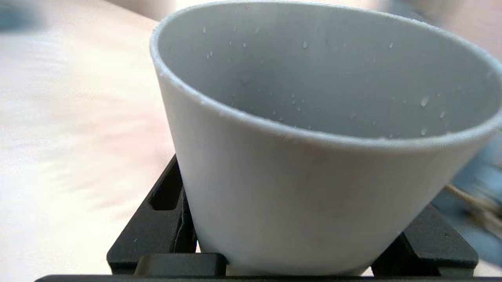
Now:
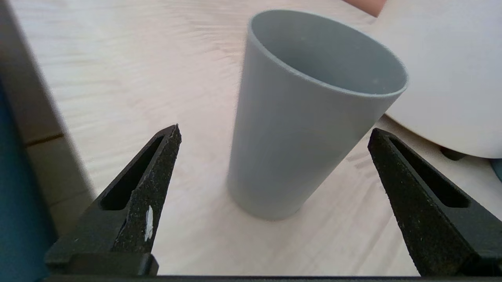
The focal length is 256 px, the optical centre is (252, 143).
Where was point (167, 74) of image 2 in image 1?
out of view
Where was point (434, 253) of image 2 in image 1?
on the gripper
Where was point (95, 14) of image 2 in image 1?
out of view
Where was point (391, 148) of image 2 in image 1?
on the gripper
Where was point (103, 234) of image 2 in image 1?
on the gripper
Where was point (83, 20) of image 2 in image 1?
out of view
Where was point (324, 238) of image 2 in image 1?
out of view
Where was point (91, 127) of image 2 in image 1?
out of view
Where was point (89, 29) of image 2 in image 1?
out of view
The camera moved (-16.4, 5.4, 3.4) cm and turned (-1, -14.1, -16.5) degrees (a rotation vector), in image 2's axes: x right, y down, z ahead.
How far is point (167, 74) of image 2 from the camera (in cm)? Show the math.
In image 1: out of view, so can't triangulate
Depth by eye ≈ 29.8 cm
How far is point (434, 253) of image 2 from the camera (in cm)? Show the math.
In image 1: it moves with the camera, so can't triangulate
Depth by eye ≈ 8.0 cm
